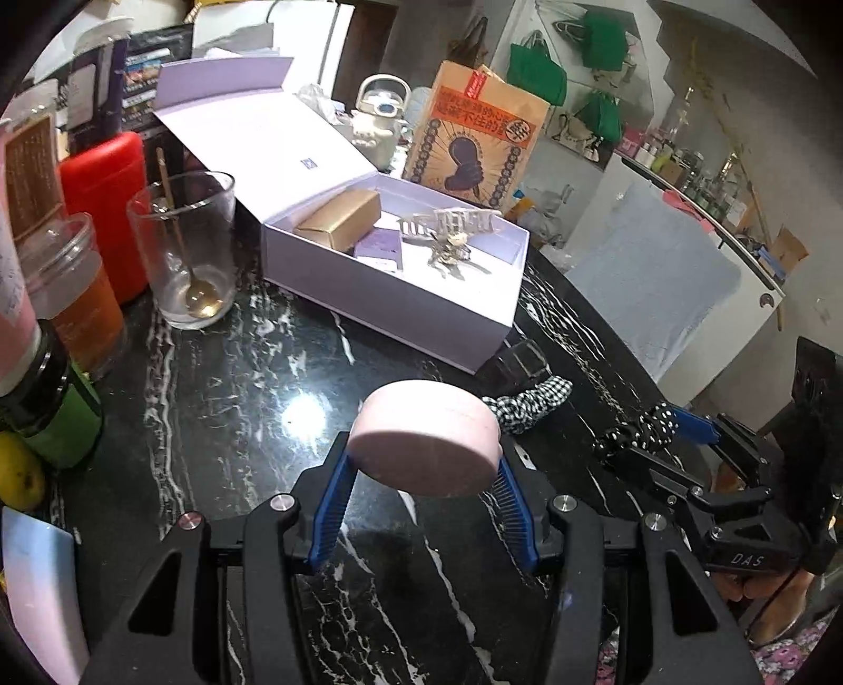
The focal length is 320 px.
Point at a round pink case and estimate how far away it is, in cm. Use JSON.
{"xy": [428, 438], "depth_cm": 8.4}
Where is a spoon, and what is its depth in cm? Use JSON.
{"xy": [203, 301], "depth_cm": 20.3}
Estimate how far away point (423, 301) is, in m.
0.23
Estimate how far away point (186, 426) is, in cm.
16.9
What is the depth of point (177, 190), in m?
0.18
